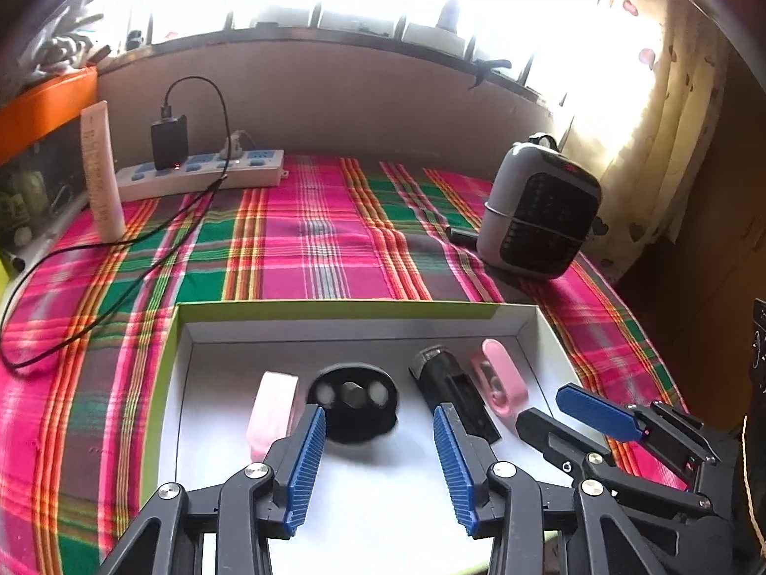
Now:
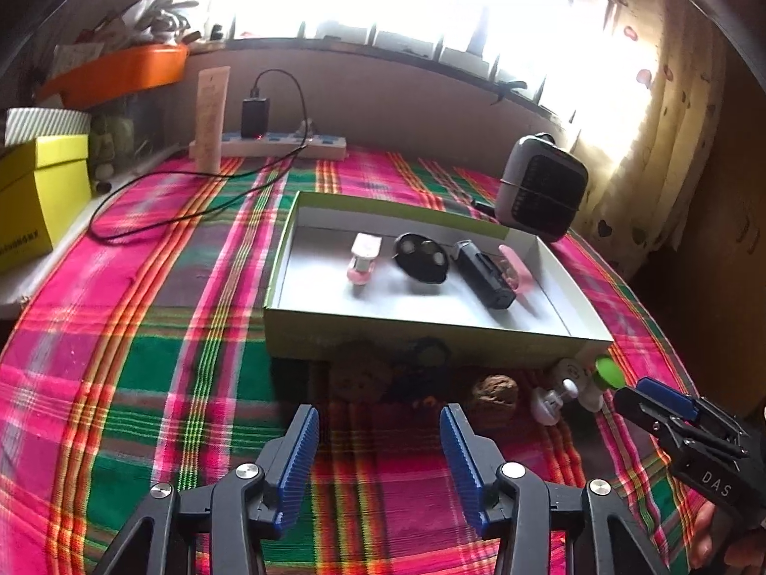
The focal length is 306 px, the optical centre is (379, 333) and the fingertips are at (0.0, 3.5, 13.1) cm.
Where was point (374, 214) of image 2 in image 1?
[296, 319]
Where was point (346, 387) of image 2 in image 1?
out of view
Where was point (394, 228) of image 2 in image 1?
[328, 330]
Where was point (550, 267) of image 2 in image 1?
[552, 358]
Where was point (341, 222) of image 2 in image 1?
[252, 334]
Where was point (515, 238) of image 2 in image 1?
[505, 315]
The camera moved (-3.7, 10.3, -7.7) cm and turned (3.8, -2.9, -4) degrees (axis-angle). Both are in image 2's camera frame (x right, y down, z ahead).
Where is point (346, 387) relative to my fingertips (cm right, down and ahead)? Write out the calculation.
Match in image 1: out of view, so can't triangulate
Depth ≈ 14.0 cm
Right of the camera = (x - centre x) × depth / focal length = (346 - 379) × 14.0 / 306 = -1.5 cm
Down from the camera = (y - centre y) × depth / focal length = (387 - 333) × 14.0 / 306 = 2.5 cm
Offset = (right, down, depth) - fingertips = (-1.5, 2.5, 14.0) - (0.0, 3.5, 13.1) = (-1.5, -1.0, 0.9) cm
If I closed now, would that point be between the fingertips? maybe
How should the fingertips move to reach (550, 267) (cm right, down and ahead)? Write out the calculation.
Match in image 1: (552, 358)
Lens distortion: too large to triangulate
Depth ≈ 25.8 cm
Right of the camera ≈ 16.7 cm
Down from the camera ≈ -6.4 cm
Offset = (right, down, depth) - fingertips = (16.7, -6.4, 25.8) - (0.0, 3.5, 13.1) = (16.7, -9.9, 12.7) cm
If I closed now, would that point be between the fingertips? no
